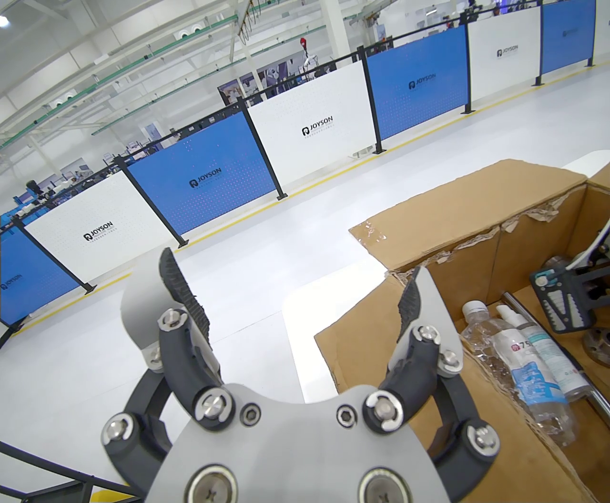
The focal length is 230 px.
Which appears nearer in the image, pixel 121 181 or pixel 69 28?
pixel 121 181

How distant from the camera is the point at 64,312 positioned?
266.6cm

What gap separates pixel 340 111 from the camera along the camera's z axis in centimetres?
258.8

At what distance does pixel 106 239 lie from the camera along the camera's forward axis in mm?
2694

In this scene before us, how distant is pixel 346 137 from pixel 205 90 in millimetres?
7511

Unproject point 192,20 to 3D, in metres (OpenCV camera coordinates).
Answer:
(-2.996, -6.778, 6.013)

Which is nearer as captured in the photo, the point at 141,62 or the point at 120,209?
the point at 120,209

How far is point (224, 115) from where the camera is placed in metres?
2.42

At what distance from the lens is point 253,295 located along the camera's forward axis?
5.418 feet

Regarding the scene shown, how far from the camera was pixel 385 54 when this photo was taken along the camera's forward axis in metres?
2.41

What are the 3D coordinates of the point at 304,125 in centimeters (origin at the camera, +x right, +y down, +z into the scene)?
(8.7, -149.4, 257.1)

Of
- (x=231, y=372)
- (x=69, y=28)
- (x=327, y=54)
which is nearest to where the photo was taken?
(x=231, y=372)

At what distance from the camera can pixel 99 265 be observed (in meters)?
2.82

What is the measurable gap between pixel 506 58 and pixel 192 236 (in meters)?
4.79

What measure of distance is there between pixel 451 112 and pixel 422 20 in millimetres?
8073

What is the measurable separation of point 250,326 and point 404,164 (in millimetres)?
2250

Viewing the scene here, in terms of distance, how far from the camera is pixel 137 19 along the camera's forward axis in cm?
585.9
